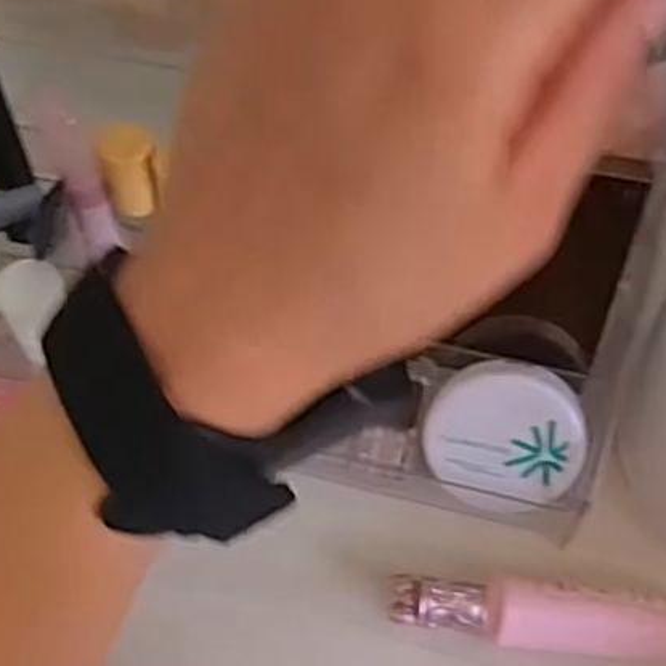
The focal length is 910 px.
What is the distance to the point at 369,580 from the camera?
35.8 centimetres

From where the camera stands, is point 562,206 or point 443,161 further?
point 562,206

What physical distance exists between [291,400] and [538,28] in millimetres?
82

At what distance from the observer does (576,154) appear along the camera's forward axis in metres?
0.19

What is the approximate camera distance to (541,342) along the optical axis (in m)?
0.36

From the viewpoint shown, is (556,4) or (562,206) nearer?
(556,4)

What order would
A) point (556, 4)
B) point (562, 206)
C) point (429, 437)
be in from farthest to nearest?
point (429, 437)
point (562, 206)
point (556, 4)

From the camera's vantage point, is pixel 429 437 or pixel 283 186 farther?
pixel 429 437

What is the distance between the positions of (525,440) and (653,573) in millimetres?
74

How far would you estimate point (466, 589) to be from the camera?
0.32 metres

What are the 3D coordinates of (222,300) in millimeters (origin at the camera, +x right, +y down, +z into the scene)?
(-21, -5, 177)

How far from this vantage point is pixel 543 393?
32.2cm

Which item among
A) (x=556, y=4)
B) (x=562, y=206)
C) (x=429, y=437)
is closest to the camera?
(x=556, y=4)

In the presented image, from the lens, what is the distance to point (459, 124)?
0.523 feet

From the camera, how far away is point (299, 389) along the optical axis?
18.9 cm

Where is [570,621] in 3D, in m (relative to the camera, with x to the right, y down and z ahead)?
(0.083, 0.101, 0.309)

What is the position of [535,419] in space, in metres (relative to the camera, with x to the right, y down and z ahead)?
(0.071, 0.032, 0.325)

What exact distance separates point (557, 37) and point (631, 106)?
17.4cm

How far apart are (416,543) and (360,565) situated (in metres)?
0.03

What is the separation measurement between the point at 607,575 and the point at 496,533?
4.6 centimetres

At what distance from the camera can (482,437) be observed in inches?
13.08

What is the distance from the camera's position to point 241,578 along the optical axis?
339 millimetres
